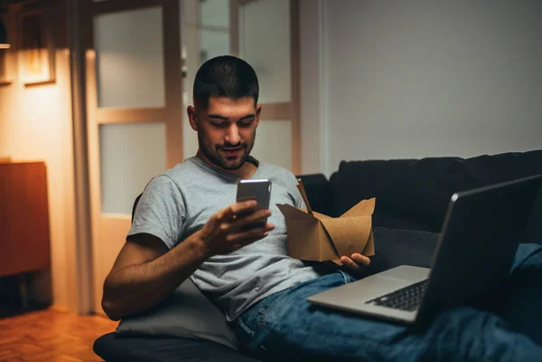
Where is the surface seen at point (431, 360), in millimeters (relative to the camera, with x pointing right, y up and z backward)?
(278, -311, -991)

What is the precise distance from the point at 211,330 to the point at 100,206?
7.04 ft

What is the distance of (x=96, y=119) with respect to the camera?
326 cm

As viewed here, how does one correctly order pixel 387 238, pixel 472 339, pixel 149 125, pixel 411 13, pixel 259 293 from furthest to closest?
pixel 149 125 > pixel 411 13 > pixel 387 238 > pixel 259 293 > pixel 472 339

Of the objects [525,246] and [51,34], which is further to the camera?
[51,34]

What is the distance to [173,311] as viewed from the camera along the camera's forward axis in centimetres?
131

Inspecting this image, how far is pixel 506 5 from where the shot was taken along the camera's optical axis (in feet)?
6.56

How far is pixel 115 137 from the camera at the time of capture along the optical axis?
3264 mm

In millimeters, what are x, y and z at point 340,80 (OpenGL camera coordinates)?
(301, 438, -2484)

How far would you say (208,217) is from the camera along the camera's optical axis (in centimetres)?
146

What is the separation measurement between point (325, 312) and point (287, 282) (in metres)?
0.22

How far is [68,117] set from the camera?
3240 millimetres

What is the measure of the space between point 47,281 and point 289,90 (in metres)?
1.97

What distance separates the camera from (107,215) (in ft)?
10.7

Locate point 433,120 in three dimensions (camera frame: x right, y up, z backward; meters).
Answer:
(0.62, 0.23, -2.20)

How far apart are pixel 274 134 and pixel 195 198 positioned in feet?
4.47

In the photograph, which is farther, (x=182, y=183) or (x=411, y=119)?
(x=411, y=119)

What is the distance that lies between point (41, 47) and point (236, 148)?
7.63ft

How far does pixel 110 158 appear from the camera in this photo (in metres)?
3.29

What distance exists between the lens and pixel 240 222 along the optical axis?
3.65 ft

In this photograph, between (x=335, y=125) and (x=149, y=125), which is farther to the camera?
(x=149, y=125)

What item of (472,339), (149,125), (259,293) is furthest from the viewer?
(149,125)

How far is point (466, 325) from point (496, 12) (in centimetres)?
140
